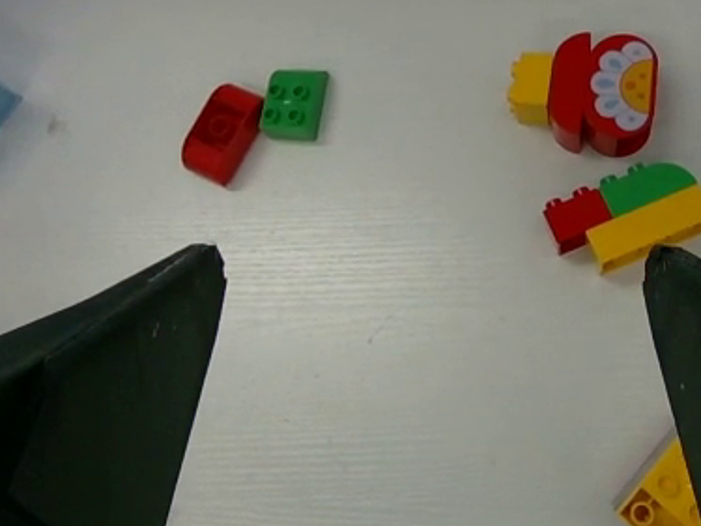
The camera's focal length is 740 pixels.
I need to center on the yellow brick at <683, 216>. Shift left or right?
right

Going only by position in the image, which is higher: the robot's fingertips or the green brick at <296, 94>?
the green brick at <296, 94>

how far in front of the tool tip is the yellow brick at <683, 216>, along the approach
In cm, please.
14.2 cm

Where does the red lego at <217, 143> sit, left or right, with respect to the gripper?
left

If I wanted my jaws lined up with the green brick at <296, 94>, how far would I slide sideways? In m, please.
left by 0.084 m

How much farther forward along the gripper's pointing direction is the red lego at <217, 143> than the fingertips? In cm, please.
22.6 cm

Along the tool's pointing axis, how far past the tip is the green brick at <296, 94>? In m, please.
0.247 m

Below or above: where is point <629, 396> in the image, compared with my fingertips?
below

